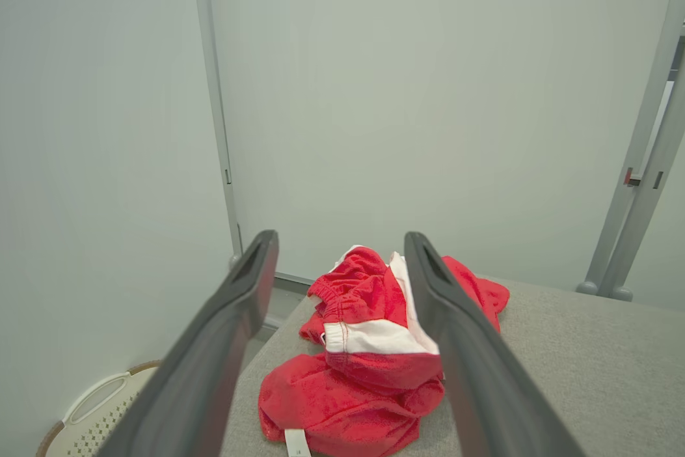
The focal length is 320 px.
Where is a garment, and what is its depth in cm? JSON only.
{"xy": [356, 392], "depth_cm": 24.1}
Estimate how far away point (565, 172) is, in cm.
63.2
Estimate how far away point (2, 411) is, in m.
0.390
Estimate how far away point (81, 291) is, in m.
0.470
